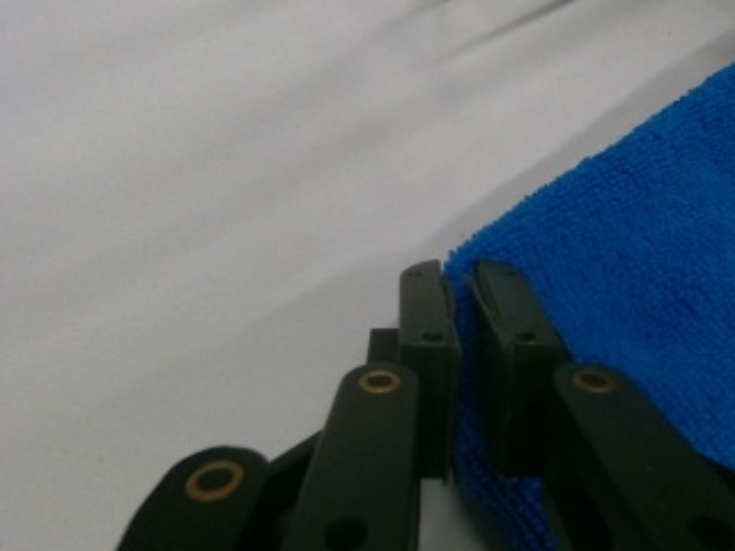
Prompt: Depth of the point at (630, 90) from the viewer (mm)?
Response: Approx. 148 millimetres

Prompt: Depth of the point at (699, 278) from the viewer (mm)?
Response: Approx. 97 millimetres

Prompt: Depth of the point at (63, 499) from the viewer (mm)?
Response: Approx. 99 millimetres

